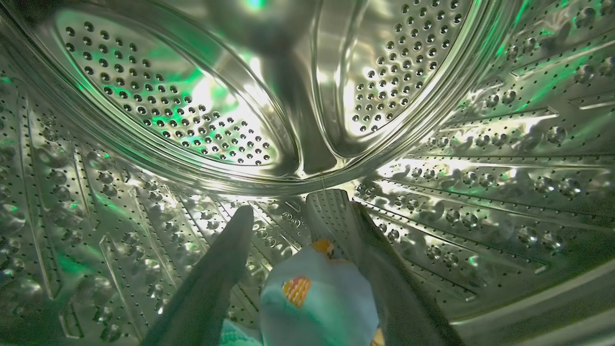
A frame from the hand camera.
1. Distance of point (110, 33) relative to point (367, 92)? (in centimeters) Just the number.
30.7
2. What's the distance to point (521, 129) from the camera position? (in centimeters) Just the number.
21.5
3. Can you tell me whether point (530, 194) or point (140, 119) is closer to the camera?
point (530, 194)
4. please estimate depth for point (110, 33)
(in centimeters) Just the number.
24.7
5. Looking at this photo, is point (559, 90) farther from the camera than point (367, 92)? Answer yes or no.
No.
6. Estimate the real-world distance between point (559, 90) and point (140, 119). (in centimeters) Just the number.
46.4
